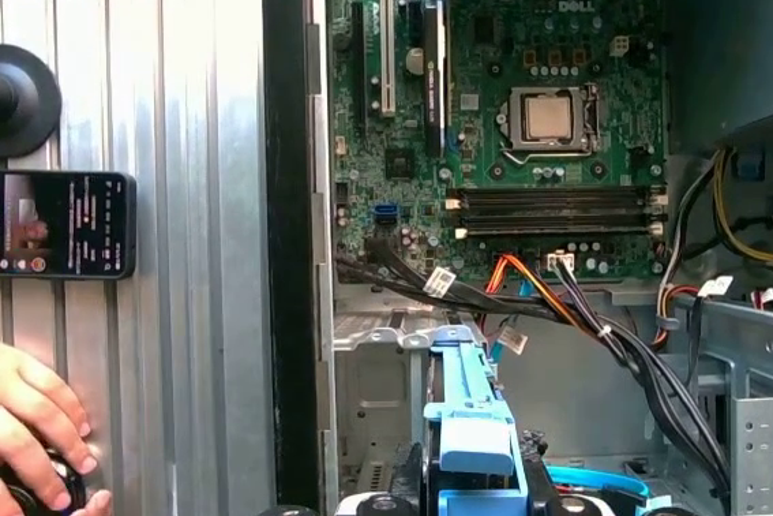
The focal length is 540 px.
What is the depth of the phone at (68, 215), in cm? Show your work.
True size: about 7.9 cm
Opposite edges: (68, 172), (68, 279)
Size in the image = 279 - 172 = 107 px
Distance from the camera = focal length * true size / size in the image = 540 * 7.9 / 107 = 39.9 cm
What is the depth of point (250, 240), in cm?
41.1
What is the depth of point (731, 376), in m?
0.319
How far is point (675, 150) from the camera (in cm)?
40.4
